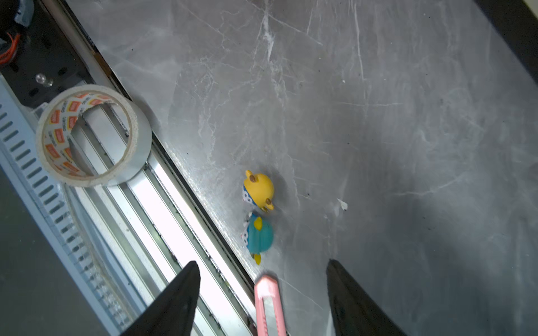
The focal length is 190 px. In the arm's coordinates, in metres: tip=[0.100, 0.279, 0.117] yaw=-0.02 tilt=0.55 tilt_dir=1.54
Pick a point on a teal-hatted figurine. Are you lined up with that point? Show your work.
Teal-hatted figurine: pixel (256, 237)
Where the gripper would land: (263, 236)
Gap right in the picture ≈ -0.006 m
Gap up in the picture ≈ -0.001 m
Picture right, in the arm's axes = (cos(yaw), sin(yaw)) = (cos(-0.02), sin(-0.02)) = (1.000, -0.020)
Picture up, in the arm's axes = (-sin(yaw), cos(yaw)) = (0.020, 1.000)
Move = gap right * picture right + gap up * picture up = -0.006 * (1.000, -0.020) + (-0.001) * (0.020, 1.000) = (-0.006, -0.001) m
New position = tip + move = (0.100, 0.279) + (-0.006, -0.001) = (0.094, 0.278) m
Distance to move = sqrt((-0.006)^2 + (-0.001)^2) = 0.006 m
Lined up (within 0.02 m)? 0.006 < 0.02, so yes
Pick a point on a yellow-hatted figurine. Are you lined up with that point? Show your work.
Yellow-hatted figurine: pixel (258, 189)
Where the gripper would land: (263, 236)
Gap right in the picture ≈ -0.005 m
Gap up in the picture ≈ 0.036 m
Picture right, in the arm's axes = (cos(yaw), sin(yaw)) = (cos(-0.02), sin(-0.02)) = (1.000, -0.020)
Picture up, in the arm's axes = (-sin(yaw), cos(yaw)) = (0.020, 1.000)
Move = gap right * picture right + gap up * picture up = -0.005 * (1.000, -0.020) + 0.036 * (0.020, 1.000) = (-0.004, 0.036) m
New position = tip + move = (0.100, 0.279) + (-0.004, 0.036) = (0.096, 0.315) m
Distance to move = sqrt((-0.004)^2 + 0.036^2) = 0.036 m
Lined up (within 0.02 m)? 0.036 >= 0.02, so no
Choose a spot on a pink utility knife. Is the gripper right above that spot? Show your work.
Pink utility knife: pixel (266, 288)
Where the gripper would land: (263, 236)
Gap right in the picture ≈ 0.004 m
Gap up in the picture ≈ -0.058 m
Picture right, in the arm's axes = (cos(yaw), sin(yaw)) = (cos(-0.02), sin(-0.02)) = (1.000, -0.020)
Picture up, in the arm's axes = (-sin(yaw), cos(yaw)) = (0.020, 1.000)
Move = gap right * picture right + gap up * picture up = 0.004 * (1.000, -0.020) + (-0.058) * (0.020, 1.000) = (0.003, -0.058) m
New position = tip + move = (0.100, 0.279) + (0.003, -0.058) = (0.103, 0.221) m
Distance to move = sqrt(0.003^2 + (-0.058)^2) = 0.058 m
Lined up (within 0.02 m)? 0.058 >= 0.02, so no
